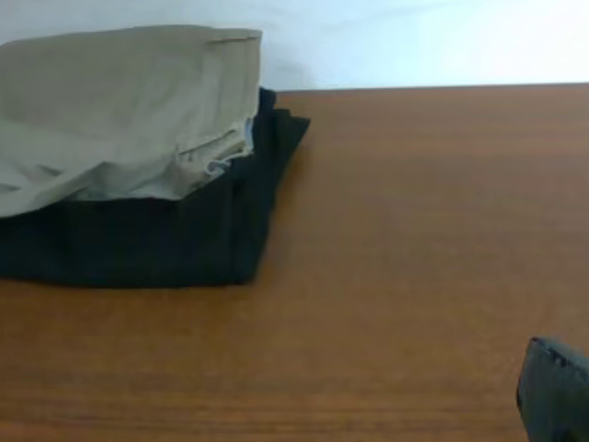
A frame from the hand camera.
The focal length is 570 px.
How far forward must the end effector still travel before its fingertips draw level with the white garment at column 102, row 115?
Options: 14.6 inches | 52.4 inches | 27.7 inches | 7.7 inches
14.6 inches
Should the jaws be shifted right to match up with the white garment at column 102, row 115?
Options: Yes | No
No
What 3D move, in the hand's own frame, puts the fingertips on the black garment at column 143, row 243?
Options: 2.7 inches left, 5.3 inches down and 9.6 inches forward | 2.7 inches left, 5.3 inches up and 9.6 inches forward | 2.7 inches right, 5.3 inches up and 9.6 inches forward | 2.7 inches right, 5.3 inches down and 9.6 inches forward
2.7 inches left, 5.3 inches down and 9.6 inches forward
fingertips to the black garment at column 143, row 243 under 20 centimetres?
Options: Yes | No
No
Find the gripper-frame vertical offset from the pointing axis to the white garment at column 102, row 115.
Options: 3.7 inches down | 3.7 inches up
3.7 inches down
